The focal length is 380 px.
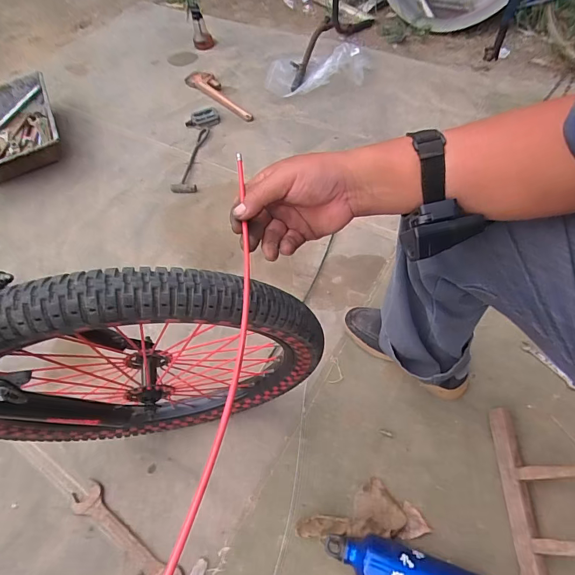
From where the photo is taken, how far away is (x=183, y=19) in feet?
5.306

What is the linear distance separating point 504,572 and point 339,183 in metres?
0.648

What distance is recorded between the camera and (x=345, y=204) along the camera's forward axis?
1.205 ft

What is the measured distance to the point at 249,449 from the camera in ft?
2.357

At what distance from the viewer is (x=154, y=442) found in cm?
73.4

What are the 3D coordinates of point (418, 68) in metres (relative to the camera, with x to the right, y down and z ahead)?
(0.448, -0.748, 1.307)

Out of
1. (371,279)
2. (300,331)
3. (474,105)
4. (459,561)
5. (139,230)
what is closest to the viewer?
(300,331)

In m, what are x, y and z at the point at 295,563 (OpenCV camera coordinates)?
(0.013, 0.444, 0.615)

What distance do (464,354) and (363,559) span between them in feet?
1.165

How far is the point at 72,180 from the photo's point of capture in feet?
3.976

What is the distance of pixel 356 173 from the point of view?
13.96 inches

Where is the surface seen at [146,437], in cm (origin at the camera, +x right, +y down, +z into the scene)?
(-27.1, 28.9, 73.7)

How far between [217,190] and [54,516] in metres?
0.841

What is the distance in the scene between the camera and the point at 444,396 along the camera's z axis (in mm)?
733

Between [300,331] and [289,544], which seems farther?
[289,544]

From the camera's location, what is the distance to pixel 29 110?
4.582ft

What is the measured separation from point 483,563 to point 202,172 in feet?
3.687

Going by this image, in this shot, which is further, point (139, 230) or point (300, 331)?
point (139, 230)

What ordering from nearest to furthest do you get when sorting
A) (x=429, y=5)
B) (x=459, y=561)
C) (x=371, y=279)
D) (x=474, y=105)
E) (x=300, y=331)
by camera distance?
(x=300, y=331)
(x=459, y=561)
(x=371, y=279)
(x=474, y=105)
(x=429, y=5)

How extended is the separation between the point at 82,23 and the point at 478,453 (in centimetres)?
238.2

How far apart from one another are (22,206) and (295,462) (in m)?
1.089

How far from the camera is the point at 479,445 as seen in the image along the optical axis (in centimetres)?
67.4

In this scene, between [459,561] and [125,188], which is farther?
[125,188]
